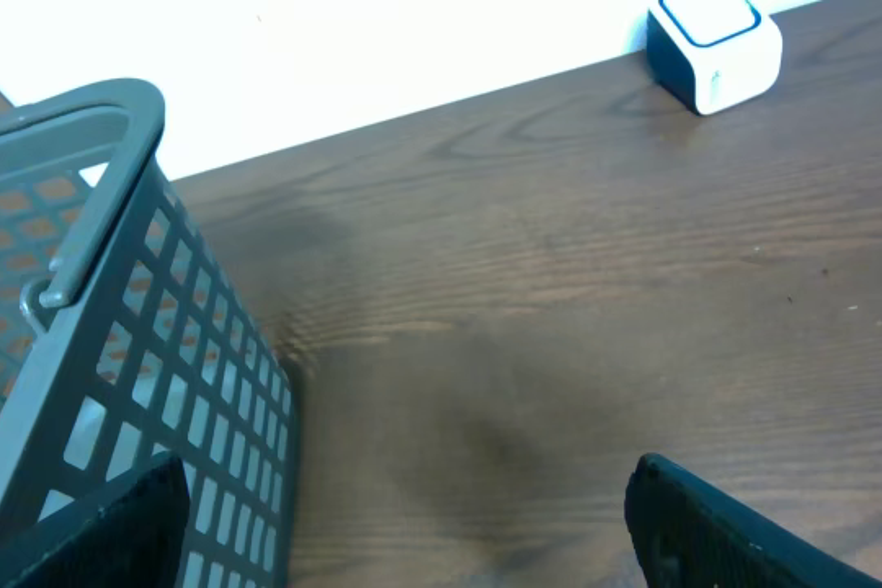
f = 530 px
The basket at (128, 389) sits 174 millimeters from the gripper's fingertips.
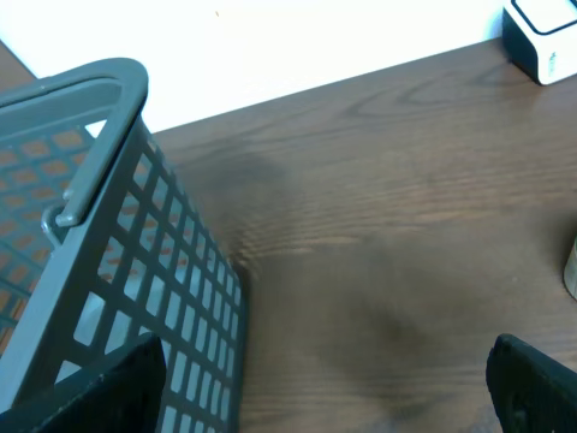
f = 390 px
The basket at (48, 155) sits 364 millimeters from the gripper's fingertips.
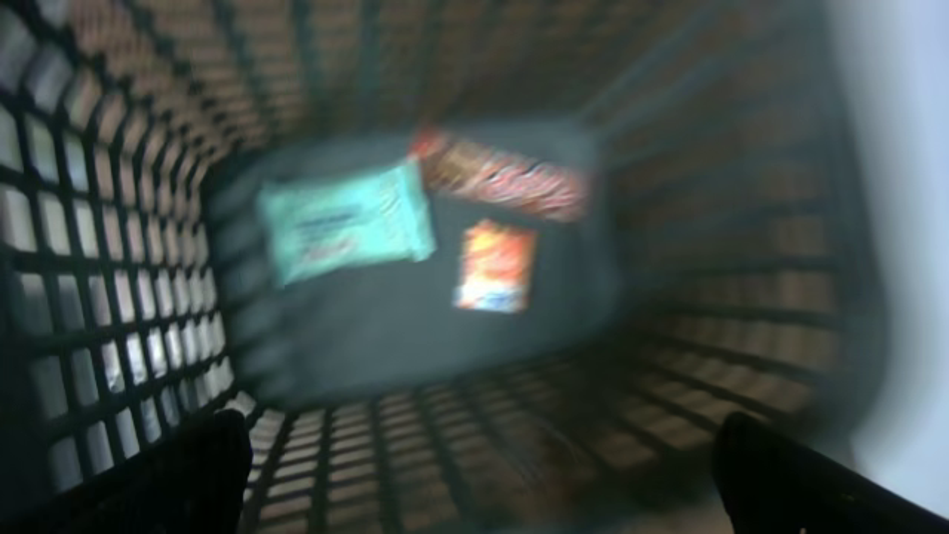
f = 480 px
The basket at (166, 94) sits 296 millimeters from the gripper's fingertips.
